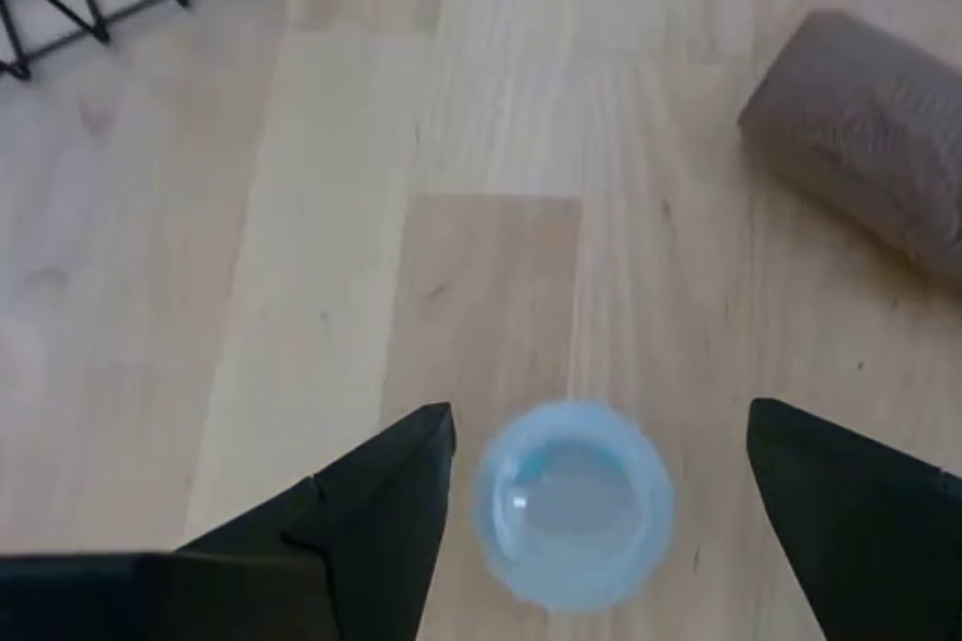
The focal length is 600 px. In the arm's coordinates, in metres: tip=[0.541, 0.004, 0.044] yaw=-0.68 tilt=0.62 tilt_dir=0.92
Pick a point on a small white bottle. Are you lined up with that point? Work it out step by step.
Small white bottle: pixel (572, 503)
Spot straight below the gripper: (596, 428)
Error right in the picture ≈ -0.005 m
Error up in the picture ≈ -0.016 m
Picture right, in the arm's axes = (cos(yaw), sin(yaw)) = (cos(-0.68), sin(-0.68)) = (0.778, -0.629)
Picture up, in the arm's axes = (-sin(yaw), cos(yaw)) = (0.629, 0.778)
Move = error right * picture right + error up * picture up = -0.005 * (0.778, -0.629) + (-0.016) * (0.629, 0.778) = (-0.014, -0.009) m
Target = tip + move = (0.541, 0.004) + (-0.014, -0.009) = (0.527, -0.005) m
Length of the move = sqrt((-0.014)^2 + (-0.009)^2) = 0.017 m
Lined up (within 0.02 m)? 0.017 < 0.02, so yes
